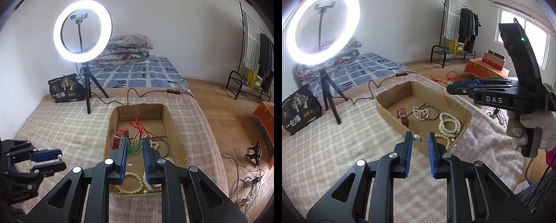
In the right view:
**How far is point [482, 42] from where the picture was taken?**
220.8 cm.

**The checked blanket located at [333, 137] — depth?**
23.6 cm.

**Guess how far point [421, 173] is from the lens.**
20.2 cm.

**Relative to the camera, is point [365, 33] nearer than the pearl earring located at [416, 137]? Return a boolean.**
False

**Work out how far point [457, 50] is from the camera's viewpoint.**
181.1 cm.

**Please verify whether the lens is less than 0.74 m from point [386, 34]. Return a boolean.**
False

